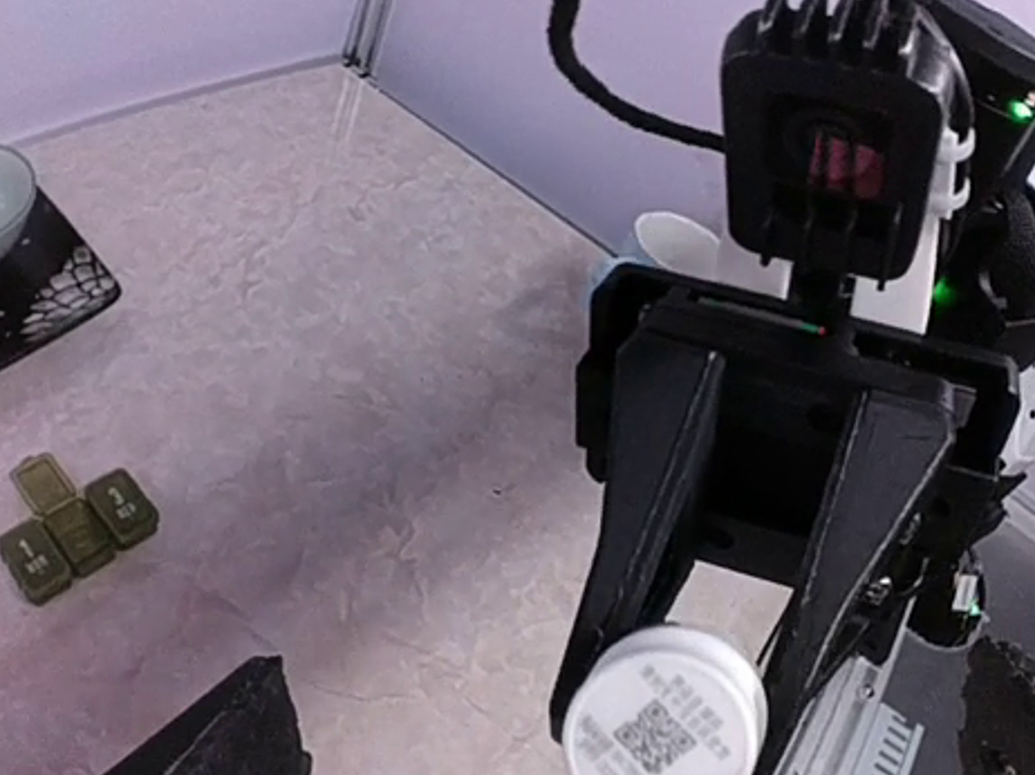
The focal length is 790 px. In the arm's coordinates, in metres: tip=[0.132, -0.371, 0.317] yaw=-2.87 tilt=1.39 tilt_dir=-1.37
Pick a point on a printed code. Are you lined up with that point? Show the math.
Printed code: at (664, 733)
Going straight down, the gripper lands at: (630, 704)
Offset right in the image ≈ 0.004 m
Offset up in the image ≈ -0.004 m
Image right, in the arm's axes = (cos(yaw), sin(yaw)) = (cos(-2.87), sin(-2.87)) = (-0.963, -0.268)
Image up, in the arm's axes = (-sin(yaw), cos(yaw)) = (0.268, -0.963)
Move = offset right * image right + offset up * image up = 0.004 * (-0.963, -0.268) + (-0.004) * (0.268, -0.963) = (-0.005, 0.003) m
New position = tip + move = (0.132, -0.371) + (-0.005, 0.003) = (0.127, -0.368) m
Length of the move = sqrt((-0.005)^2 + 0.003^2) = 0.006 m
Lined up (within 0.02 m)? 0.006 < 0.02, so yes
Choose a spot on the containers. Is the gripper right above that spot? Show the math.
Containers: at (77, 523)
Going straight down, the gripper lands at: (630, 704)
Offset right in the image ≈ -0.192 m
Offset up in the image ≈ 0.160 m
Image right, in the arm's axes = (cos(yaw), sin(yaw)) = (cos(-2.87), sin(-2.87)) = (-0.963, -0.268)
Image up, in the arm's axes = (-sin(yaw), cos(yaw)) = (0.268, -0.963)
Move = offset right * image right + offset up * image up = -0.192 * (-0.963, -0.268) + 0.160 * (0.268, -0.963) = (0.228, -0.103) m
New position = tip + move = (0.132, -0.371) + (0.228, -0.103) = (0.360, -0.474) m
Length of the move = sqrt(0.228^2 + (-0.103)^2) = 0.250 m
Lined up (within 0.02 m)? 0.250 >= 0.02, so no
